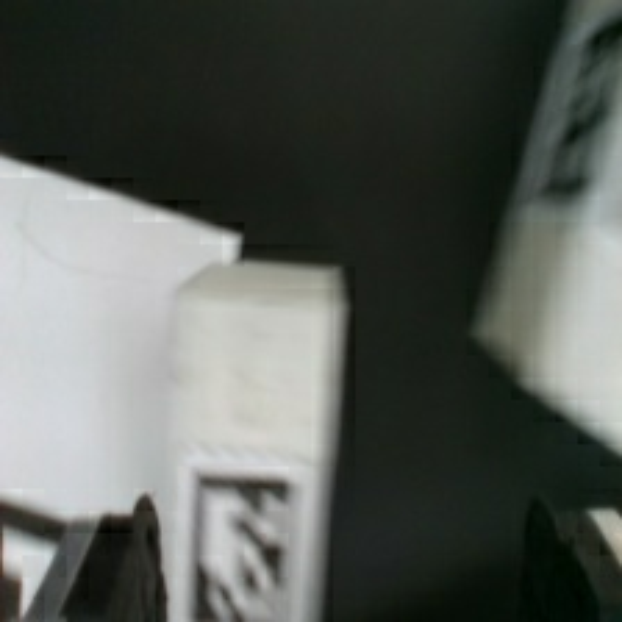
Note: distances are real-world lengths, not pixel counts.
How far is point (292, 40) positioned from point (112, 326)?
0.07m

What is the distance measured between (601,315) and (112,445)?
12.9cm

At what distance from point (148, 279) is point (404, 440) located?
0.08m

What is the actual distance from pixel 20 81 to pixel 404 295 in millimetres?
112

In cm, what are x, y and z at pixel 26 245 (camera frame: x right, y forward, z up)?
(-8.1, 12.4, 1.0)

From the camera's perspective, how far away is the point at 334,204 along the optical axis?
12.2cm

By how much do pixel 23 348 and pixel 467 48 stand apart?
133mm

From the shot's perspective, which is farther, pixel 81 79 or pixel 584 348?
pixel 81 79

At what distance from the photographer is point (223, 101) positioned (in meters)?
0.12

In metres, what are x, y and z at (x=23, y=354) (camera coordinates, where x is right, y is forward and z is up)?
(-0.084, 0.126, -0.008)

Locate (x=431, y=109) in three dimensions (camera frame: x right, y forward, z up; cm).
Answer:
(3.2, 11.9, 3.0)

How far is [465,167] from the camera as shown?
121mm

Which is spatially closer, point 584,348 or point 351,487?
point 584,348

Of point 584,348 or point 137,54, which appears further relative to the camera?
point 137,54

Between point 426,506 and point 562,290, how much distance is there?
0.05 m

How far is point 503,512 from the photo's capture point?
133mm

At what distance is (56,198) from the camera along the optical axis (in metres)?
0.12

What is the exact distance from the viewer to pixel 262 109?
119mm

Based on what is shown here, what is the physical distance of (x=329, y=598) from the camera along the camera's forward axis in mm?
135

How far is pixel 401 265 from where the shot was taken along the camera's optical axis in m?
0.12

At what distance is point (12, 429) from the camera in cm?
12.9
